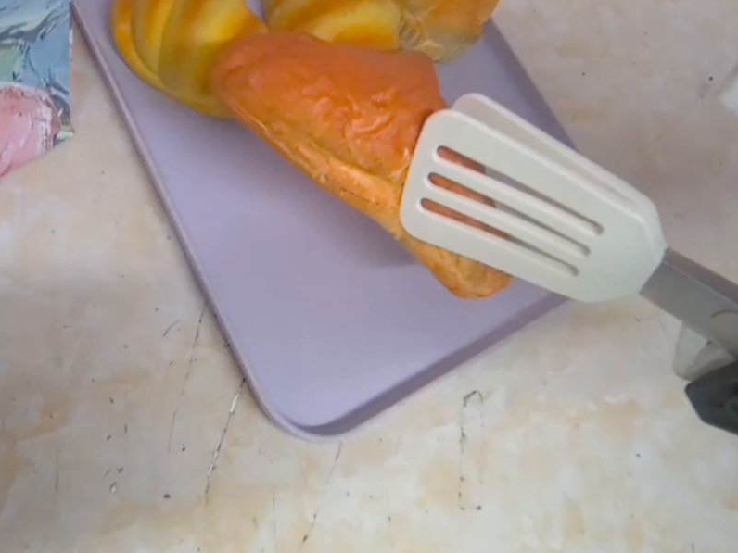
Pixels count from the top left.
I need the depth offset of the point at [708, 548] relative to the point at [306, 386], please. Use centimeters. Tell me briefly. Measured from the camera, the point at [708, 548] sits behind the point at [306, 386] by 7.5 cm.
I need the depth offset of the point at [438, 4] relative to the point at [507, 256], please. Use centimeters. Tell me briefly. Measured from the camera, the point at [438, 4] sits behind the point at [507, 256] by 14.3 cm.
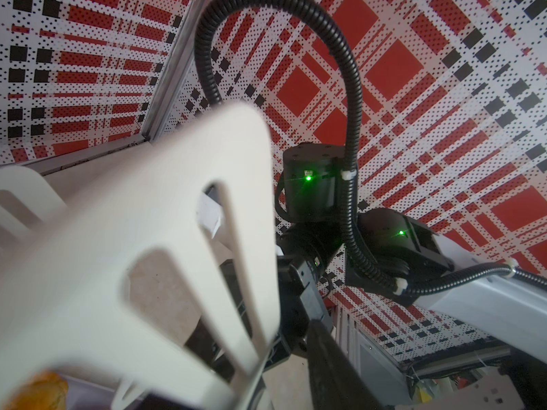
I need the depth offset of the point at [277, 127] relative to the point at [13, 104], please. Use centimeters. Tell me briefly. Measured from the camera, the point at [277, 127] sits behind the point at [13, 104] by 21.9 cm.
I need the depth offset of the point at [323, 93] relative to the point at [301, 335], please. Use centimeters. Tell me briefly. Measured from the camera, the point at [323, 93] sits behind the point at [301, 335] by 32.0 cm.
